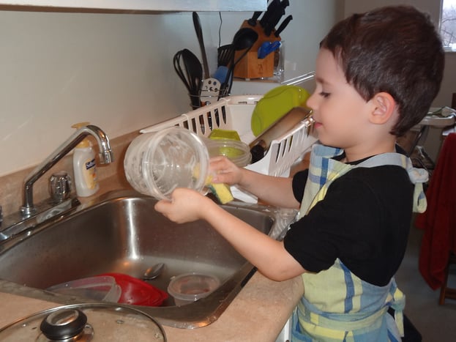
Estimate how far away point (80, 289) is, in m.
1.051
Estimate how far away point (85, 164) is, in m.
1.251
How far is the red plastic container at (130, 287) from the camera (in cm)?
106.2
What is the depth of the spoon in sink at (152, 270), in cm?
123.2
